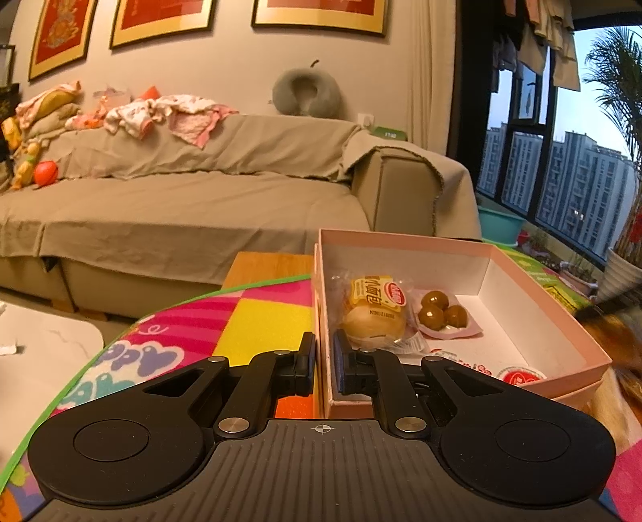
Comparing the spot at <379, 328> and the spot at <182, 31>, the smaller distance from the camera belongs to the spot at <379, 328>.
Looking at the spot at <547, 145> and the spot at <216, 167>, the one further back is the spot at <547, 145>.
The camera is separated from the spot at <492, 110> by 9.4 feet.
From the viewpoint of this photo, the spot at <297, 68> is 4.1 feet away.
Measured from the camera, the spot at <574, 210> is 6.2 feet away.
